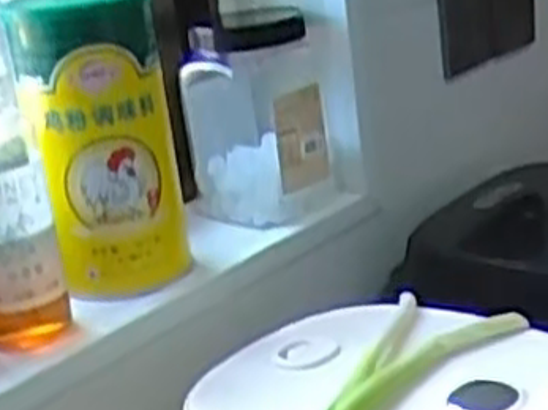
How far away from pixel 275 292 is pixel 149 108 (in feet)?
0.534

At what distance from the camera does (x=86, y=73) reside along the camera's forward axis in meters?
0.721

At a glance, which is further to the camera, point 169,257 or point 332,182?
point 332,182

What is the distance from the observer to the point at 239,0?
3.042 feet

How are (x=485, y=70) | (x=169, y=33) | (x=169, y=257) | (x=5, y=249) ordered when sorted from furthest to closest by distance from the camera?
(x=485, y=70) → (x=169, y=33) → (x=169, y=257) → (x=5, y=249)

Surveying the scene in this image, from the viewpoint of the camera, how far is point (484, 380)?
610 millimetres

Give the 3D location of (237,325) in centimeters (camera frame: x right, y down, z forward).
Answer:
(-2.6, 8.5, 76.6)

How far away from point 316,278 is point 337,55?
0.198 metres

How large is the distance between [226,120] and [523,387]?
1.191 feet

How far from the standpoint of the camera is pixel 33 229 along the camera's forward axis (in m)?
0.687

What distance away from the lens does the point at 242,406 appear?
0.657 meters

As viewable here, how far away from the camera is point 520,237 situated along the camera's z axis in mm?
907

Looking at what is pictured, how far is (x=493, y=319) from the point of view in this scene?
67.3cm

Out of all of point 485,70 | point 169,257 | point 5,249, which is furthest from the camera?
point 485,70

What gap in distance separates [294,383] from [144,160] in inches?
7.49

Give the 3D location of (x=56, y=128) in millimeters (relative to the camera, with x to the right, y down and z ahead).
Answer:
(-144, -51, 728)

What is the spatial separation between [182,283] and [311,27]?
268mm

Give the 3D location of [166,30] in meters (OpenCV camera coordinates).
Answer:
(-0.083, -0.136, 0.854)

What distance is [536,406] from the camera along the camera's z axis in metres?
0.588

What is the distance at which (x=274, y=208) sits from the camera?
2.863ft

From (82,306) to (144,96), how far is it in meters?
0.148

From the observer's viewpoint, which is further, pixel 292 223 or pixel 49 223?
pixel 292 223
